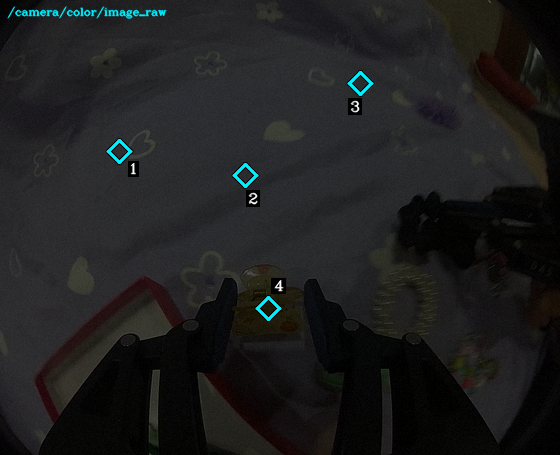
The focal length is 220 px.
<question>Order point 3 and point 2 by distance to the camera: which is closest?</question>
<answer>Point 2.</answer>
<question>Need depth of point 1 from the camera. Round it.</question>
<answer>17 centimeters.</answer>
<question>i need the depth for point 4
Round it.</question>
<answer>10 centimeters.</answer>
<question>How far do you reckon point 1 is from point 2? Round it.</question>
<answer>14 centimeters.</answer>
